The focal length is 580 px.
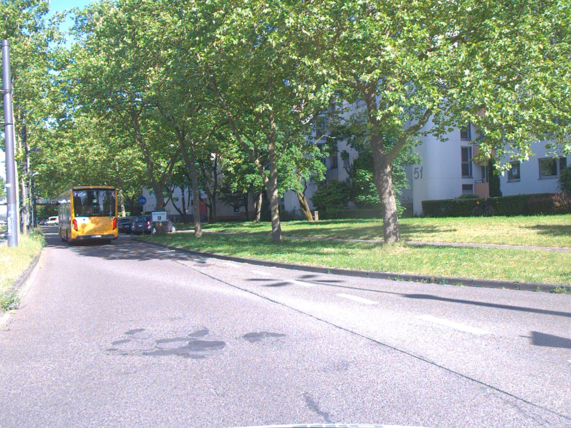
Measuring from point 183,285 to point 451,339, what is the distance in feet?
24.9

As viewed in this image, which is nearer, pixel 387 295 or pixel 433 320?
pixel 433 320

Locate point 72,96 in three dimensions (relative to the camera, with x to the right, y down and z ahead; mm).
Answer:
(-13140, -6892, 36047)

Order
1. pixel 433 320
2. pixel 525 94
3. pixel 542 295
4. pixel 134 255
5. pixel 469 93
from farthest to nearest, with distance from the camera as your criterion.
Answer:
pixel 134 255
pixel 525 94
pixel 469 93
pixel 542 295
pixel 433 320

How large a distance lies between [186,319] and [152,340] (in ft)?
4.22

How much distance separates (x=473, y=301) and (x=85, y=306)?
6853 mm

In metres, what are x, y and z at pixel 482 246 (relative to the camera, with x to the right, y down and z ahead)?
(6.72, 1.05, 19.46)

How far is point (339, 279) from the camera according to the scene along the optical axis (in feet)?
44.4

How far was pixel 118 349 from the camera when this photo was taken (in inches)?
276

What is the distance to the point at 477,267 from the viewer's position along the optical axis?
519 inches

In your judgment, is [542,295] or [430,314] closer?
[430,314]

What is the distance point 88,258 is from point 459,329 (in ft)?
60.4

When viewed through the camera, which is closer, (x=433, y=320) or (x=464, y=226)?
(x=433, y=320)

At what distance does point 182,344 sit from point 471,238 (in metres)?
18.6

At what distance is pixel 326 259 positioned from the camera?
54.4ft

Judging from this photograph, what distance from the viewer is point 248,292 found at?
38.2ft

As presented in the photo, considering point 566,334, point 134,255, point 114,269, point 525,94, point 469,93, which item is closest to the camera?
point 566,334

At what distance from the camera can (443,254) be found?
16.4 metres

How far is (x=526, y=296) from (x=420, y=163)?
34262mm

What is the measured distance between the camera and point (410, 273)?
13.4m

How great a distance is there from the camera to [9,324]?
852 cm

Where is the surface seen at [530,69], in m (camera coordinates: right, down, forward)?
(7.34, -4.14, 17.00)

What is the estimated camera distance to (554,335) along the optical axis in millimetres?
6821
